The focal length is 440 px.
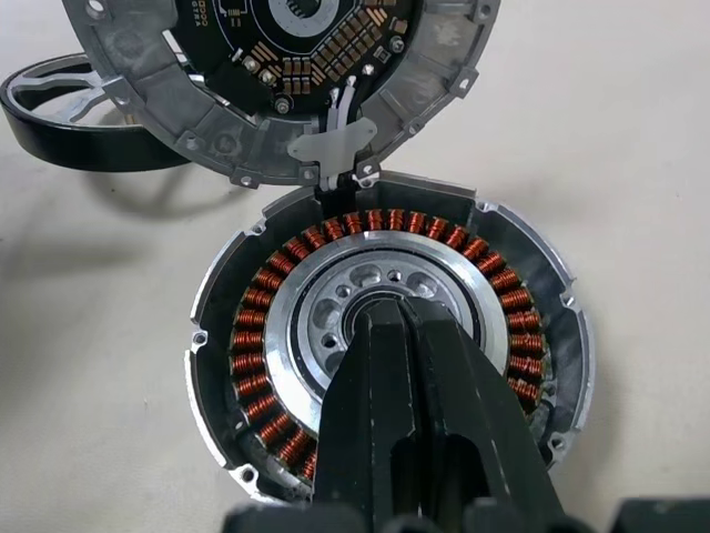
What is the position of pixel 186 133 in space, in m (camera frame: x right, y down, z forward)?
(-0.037, -0.031, 0.101)

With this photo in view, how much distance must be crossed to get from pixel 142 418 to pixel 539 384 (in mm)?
107

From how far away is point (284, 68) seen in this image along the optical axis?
10.1 cm

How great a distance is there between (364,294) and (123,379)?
7.9 cm

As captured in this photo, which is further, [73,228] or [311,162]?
[73,228]

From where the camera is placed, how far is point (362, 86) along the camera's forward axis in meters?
0.11

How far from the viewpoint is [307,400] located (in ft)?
0.33

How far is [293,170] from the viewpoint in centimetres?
11.6

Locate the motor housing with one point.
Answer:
[324, 384]

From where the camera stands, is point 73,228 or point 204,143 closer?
point 204,143

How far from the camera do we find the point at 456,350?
0.248ft

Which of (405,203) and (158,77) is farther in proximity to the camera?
(405,203)

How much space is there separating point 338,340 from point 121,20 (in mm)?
80

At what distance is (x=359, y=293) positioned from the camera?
11.1 centimetres

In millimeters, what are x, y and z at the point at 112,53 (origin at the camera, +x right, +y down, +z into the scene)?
(-47, -43, 86)

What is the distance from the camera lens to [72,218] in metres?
0.17

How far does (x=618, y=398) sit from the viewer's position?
119 millimetres
